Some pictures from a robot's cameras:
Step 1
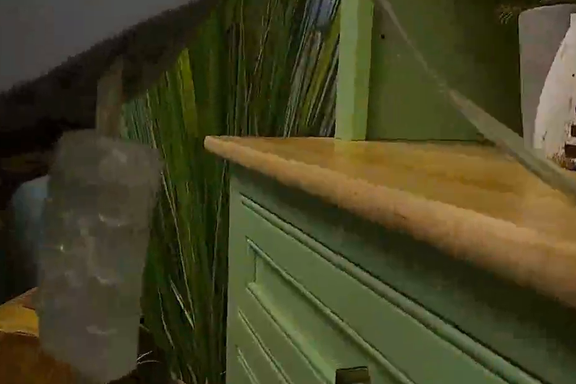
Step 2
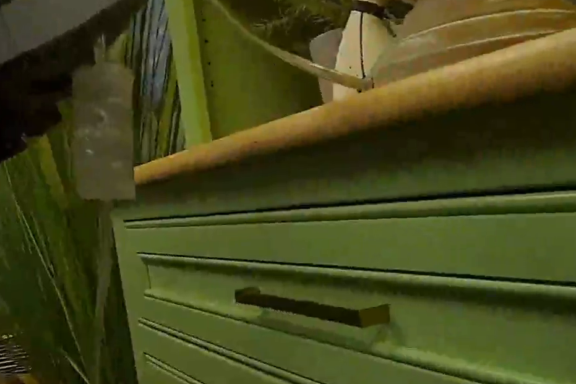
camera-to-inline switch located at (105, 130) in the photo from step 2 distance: 27.2 cm
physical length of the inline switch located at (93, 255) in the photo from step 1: 6.0 cm
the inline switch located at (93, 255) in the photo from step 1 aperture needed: 2.8 cm
